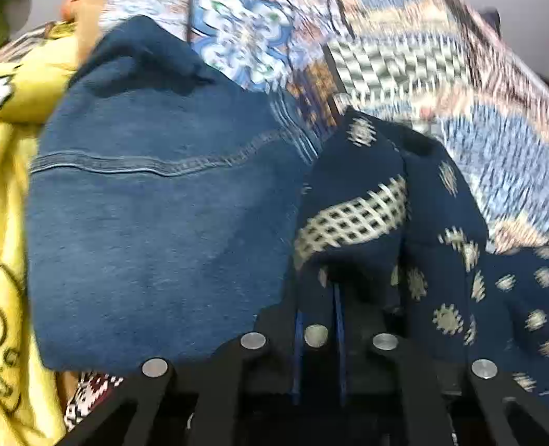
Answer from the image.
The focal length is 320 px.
How far away from the viewer does the spot at pixel <244, 136> sit? No need to be exact. Answer in a sentence.
Answer: The spot at pixel <244, 136> lies at roughly 227mm from the camera.
Which is further into the scene, the spot at pixel <386, 167> or the patchwork bed quilt near <398, 71>? Answer in a sentence.
Answer: Out of the spot at pixel <386, 167> and the patchwork bed quilt near <398, 71>, the one further from the camera is the patchwork bed quilt near <398, 71>.
Tell me if the large navy garment near <450, 227> is farther away than the spot at pixel <173, 203>.
Answer: no
Looking at this photo, what's the depth of the spot at pixel <206, 330>? No need to be exact. Answer in a sentence.
Answer: The camera is separated from the spot at pixel <206, 330> by 141mm.
What's the depth to the spot at pixel <90, 70>? No need to be exact. Answer in a sentence.
Answer: The camera depth at the spot at pixel <90, 70> is 193mm.
